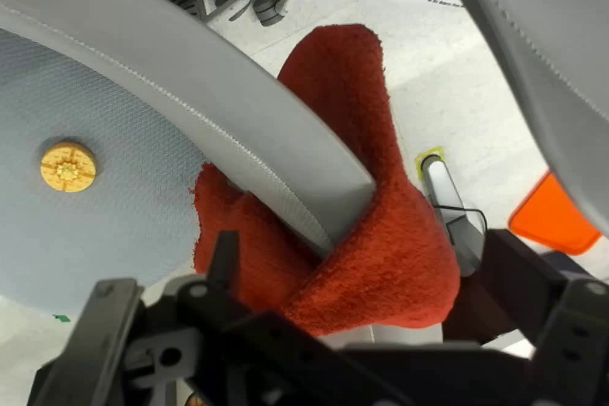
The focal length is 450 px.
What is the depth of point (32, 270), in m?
0.75
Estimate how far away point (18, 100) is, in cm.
59.9
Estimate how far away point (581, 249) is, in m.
1.56
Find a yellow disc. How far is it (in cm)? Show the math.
Location: (67, 167)
Opposite edges: (63, 192), (73, 141)
Apparent size = sqrt((73 - 63)^2 + (192 - 141)^2) = 52 px
Physical size: about 8.0 cm
Depth = focal length * physical size / apparent size = 450 * 8.0 / 52 = 69.2 cm
